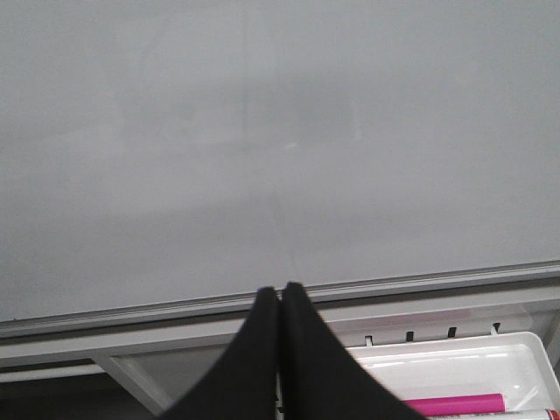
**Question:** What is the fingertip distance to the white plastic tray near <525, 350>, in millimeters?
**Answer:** 394mm

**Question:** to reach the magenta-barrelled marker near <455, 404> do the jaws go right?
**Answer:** yes

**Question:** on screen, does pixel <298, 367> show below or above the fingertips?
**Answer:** below

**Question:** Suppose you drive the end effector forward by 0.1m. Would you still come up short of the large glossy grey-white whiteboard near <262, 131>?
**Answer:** yes

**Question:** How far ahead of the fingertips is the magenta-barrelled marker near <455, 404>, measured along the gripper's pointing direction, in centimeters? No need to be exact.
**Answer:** 20cm

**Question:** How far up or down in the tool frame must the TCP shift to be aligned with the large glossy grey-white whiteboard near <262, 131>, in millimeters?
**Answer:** 21mm up

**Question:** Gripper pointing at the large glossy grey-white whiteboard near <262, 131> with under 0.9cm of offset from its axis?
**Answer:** no

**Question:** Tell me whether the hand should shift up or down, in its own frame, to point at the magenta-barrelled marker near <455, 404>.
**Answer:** down

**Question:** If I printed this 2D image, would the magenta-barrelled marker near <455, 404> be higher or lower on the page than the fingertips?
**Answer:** lower

